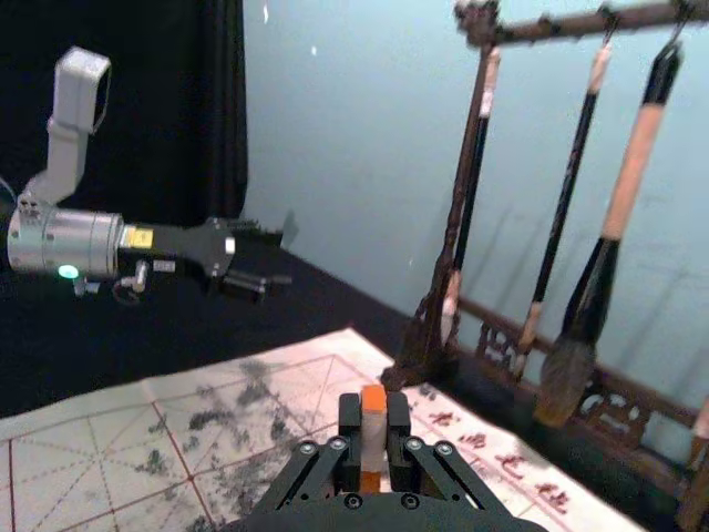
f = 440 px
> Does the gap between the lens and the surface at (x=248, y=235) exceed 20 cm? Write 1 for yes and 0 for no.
1
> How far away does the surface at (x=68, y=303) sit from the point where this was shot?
54.4 cm.
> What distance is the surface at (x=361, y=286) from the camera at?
71.0 cm.
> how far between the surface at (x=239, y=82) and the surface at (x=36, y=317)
66.1 cm.
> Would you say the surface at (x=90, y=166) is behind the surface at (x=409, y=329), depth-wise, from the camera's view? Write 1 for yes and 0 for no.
1
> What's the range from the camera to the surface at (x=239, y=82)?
95.7 cm.
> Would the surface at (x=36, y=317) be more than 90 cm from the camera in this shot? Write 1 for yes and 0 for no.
0
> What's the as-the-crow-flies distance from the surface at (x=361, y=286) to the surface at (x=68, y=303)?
40.8 cm.
